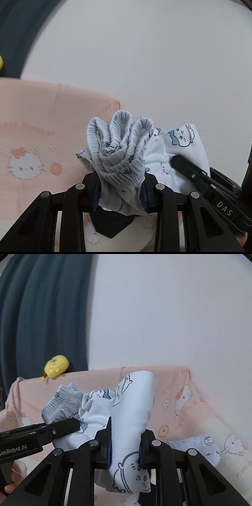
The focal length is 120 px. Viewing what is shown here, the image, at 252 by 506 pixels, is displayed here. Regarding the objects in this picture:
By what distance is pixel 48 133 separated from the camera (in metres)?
0.52

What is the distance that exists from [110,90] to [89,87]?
0.507 feet

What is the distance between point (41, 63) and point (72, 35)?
0.22 m

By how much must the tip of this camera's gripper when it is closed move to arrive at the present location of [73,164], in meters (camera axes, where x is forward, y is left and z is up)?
(0.478, 0.291, -0.180)

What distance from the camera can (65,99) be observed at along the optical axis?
545mm

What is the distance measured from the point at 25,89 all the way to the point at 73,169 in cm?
49.5

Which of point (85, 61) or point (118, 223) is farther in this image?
point (85, 61)

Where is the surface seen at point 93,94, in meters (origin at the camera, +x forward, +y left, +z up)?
(0.668, 0.190, 0.188)

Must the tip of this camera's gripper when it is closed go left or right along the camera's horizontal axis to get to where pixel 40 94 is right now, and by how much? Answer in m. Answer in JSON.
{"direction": "left", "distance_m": 0.395}

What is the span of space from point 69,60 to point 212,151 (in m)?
0.83

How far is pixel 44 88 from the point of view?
1.496ft

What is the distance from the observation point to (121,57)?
2.259 ft

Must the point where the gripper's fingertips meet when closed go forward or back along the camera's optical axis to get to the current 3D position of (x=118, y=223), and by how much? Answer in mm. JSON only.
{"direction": "forward", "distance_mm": 248}

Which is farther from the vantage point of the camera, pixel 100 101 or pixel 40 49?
pixel 100 101

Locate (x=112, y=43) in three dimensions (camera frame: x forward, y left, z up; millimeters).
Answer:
(595, 76, 500)

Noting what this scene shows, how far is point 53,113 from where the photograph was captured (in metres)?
0.52

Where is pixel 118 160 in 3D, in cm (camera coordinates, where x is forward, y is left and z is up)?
(8.5, 0.5, -2.5)

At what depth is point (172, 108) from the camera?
56.7cm

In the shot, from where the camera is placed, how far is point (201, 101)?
46.4 cm

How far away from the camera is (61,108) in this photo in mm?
543

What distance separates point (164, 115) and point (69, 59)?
0.59 meters

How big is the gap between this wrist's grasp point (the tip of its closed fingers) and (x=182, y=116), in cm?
50.1

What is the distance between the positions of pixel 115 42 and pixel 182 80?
0.45 m

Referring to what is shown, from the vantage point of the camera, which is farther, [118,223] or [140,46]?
[140,46]

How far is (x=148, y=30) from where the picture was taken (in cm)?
58.9
